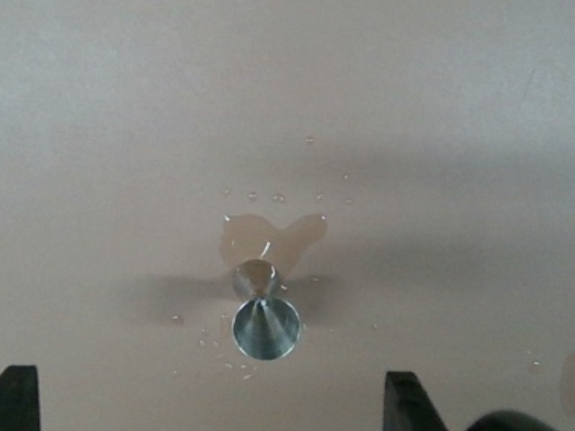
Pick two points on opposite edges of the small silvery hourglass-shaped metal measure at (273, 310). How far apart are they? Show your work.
Real size ≈ 4.0 cm
Edge pixels: (238, 310), (295, 310)
Apparent size = 295 - 238 = 57 px
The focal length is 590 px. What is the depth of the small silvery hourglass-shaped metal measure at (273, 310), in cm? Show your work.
Depth = focal length * real size / apparent size = 590 * 4.0 / 57 = 41.4 cm
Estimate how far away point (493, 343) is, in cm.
54.8
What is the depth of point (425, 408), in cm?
12.8
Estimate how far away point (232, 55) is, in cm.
51.1
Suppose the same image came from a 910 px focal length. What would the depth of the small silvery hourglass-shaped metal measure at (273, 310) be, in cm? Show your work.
Depth = focal length * real size / apparent size = 910 * 4.0 / 57 = 63.9 cm
